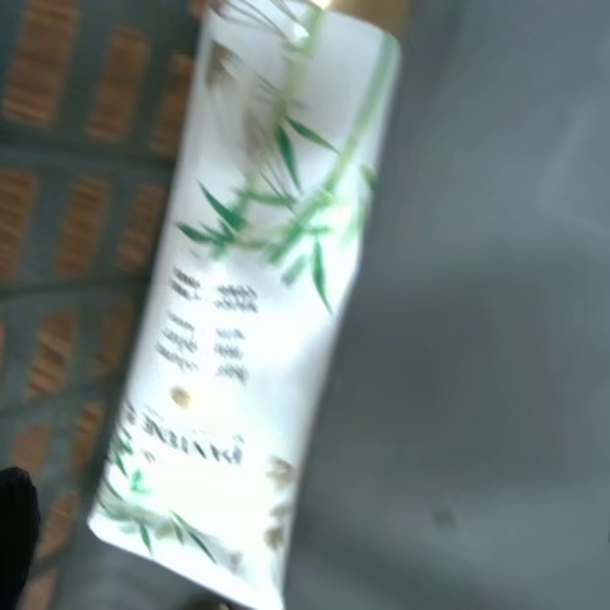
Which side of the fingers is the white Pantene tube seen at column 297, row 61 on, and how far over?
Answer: left by 0.3 cm
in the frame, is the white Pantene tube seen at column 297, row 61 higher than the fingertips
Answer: yes
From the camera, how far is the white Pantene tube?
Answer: 12.4 cm
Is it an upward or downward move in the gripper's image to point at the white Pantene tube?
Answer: up
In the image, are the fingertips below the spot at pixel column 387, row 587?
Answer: no
